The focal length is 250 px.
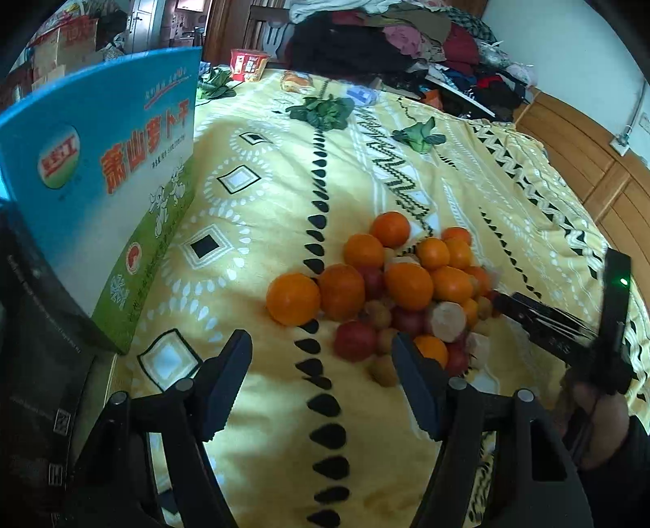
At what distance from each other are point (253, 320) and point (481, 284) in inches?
8.50

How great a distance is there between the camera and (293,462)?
10.1cm

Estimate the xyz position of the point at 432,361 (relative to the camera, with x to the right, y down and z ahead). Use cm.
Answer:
(4.2, 3.5, 8.6)

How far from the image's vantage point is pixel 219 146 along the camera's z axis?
0.267 m

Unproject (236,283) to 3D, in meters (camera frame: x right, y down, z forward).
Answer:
(-0.062, 0.009, 0.168)

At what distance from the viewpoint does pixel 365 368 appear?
0.162m

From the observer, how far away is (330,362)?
0.510 feet

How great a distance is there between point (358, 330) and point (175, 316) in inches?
4.79

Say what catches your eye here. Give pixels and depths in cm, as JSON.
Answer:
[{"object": "red fruit", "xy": [354, 340], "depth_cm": 16.1}, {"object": "red cup", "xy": [248, 65], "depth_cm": 52.6}, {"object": "yellow patterned cloth", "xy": [260, 228], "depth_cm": 20.5}]

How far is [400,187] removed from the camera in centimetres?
34.4

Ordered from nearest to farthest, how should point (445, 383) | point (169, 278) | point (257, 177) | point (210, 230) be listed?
point (445, 383), point (169, 278), point (210, 230), point (257, 177)

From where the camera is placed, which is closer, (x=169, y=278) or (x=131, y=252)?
(x=131, y=252)

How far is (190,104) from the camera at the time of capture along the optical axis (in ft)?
0.460

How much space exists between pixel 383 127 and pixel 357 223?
1.488 ft

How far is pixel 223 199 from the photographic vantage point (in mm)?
216

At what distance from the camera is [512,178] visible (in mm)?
557

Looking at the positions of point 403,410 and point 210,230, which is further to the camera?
point 210,230

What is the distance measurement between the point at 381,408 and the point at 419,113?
98.8cm
